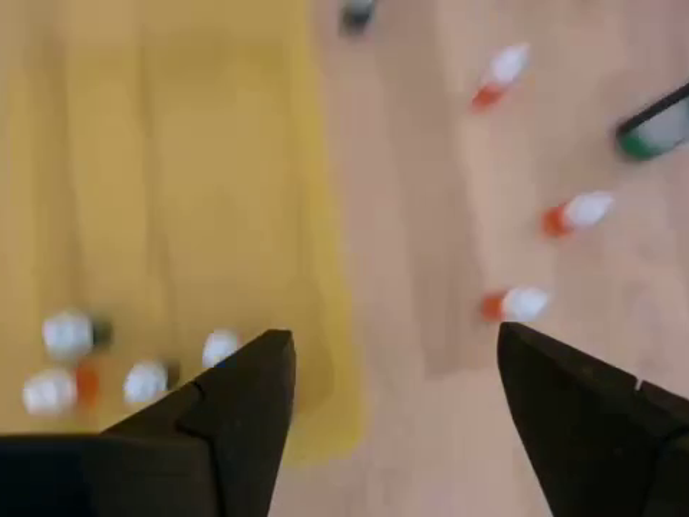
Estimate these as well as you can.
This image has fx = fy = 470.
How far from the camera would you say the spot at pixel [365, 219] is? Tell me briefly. Close to 28.1 cm.
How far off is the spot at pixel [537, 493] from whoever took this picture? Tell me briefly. Maybe 26.7 cm.
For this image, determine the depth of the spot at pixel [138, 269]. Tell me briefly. Approximately 26.0 cm.
